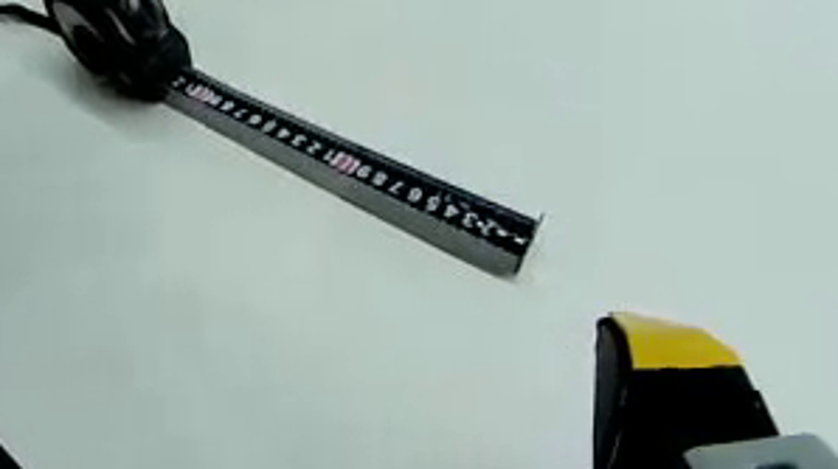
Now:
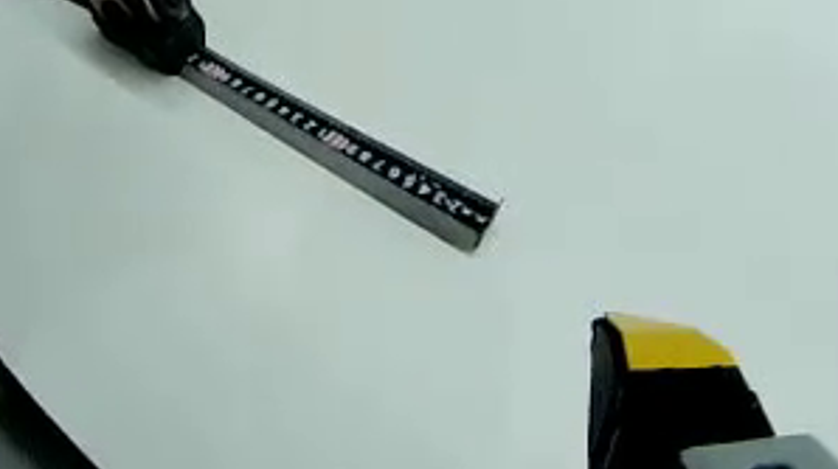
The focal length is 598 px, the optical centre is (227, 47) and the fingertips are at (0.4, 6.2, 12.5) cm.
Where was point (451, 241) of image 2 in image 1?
[487, 267]
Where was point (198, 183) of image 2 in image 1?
[188, 217]
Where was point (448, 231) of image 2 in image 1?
[483, 257]
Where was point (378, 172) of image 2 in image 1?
[395, 195]
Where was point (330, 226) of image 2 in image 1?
[343, 256]
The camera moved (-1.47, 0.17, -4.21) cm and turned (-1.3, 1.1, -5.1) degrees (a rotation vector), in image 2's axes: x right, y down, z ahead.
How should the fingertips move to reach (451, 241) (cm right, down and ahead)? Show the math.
In image 1: (487, 267)
Lens distortion: too large to triangulate
Estimated depth: about 29.3 cm
Right of the camera: about 12.0 cm
Down from the camera: about 10.4 cm
From the fingertips = (right, down, depth) - fingertips = (12.0, 10.4, 29.3) - (0.4, 6.2, 12.5) = (11.6, 4.2, 16.8) cm
Would closing now pinch that exact spot? no
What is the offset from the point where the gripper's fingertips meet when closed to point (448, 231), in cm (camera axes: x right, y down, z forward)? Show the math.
In image 1: (483, 257)
Lens distortion: too large to triangulate
Estimated depth: about 29.2 cm
Right of the camera: about 11.7 cm
Down from the camera: about 9.8 cm
From the fingertips = (right, down, depth) - fingertips = (11.7, 9.8, 29.2) - (0.4, 6.2, 12.5) = (11.3, 3.6, 16.7) cm
Would closing now pinch that exact spot? no
